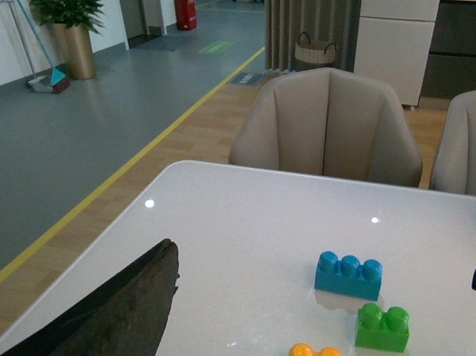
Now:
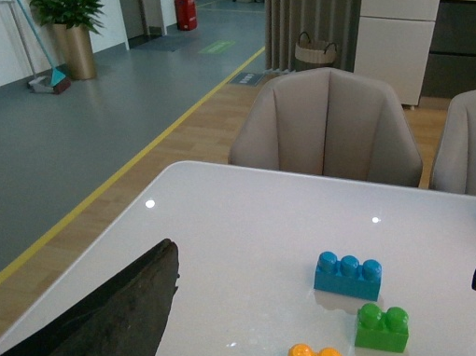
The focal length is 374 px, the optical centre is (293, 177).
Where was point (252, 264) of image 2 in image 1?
[252, 263]
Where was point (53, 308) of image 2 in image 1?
[53, 308]
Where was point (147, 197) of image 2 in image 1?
[147, 196]
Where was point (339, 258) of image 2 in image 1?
[339, 258]
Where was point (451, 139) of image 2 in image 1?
[451, 139]
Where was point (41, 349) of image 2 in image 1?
on the gripper
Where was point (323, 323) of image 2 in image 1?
[323, 323]
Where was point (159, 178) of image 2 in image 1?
[159, 178]
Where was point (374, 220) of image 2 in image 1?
[374, 220]
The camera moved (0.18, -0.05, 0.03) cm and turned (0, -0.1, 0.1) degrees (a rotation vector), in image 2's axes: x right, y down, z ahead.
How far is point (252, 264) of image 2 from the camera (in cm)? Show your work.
In image 1: (252, 263)
Lens distortion: small
With the camera's turn undone = (252, 263) rotated by (0, 0.1, -0.1) degrees = (253, 263)
Parallax in x = 253 - 252 = 1 px, too small to triangulate
Estimated depth ≈ 60.5 cm
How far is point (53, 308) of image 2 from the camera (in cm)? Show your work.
In image 1: (53, 308)
Lens distortion: small
With the camera's turn undone = (53, 308) rotated by (0, 0.1, -0.1) degrees = (54, 308)
Parallax in x = 54 - 53 = 1 px, too small to triangulate
Estimated depth ≈ 51.3 cm
